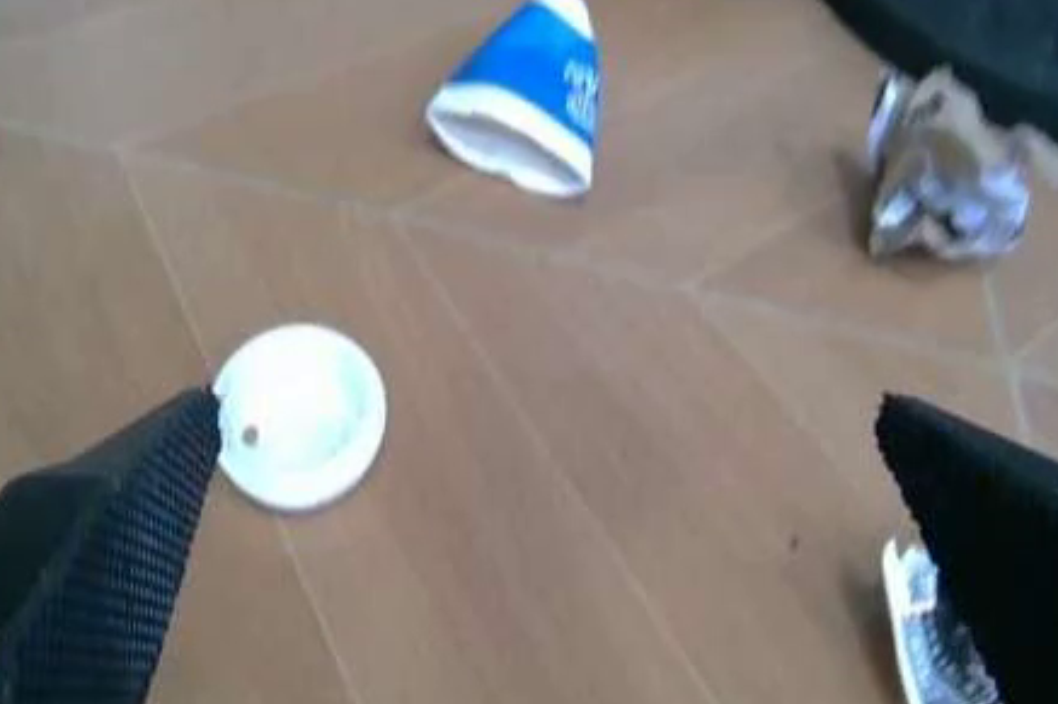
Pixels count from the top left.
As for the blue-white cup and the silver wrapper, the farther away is the blue-white cup.
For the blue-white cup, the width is 4.7 in.
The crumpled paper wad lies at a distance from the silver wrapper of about 9.3 in.
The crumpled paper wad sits 19.3 in from the camera.
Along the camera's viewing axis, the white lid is 17.3 in out.
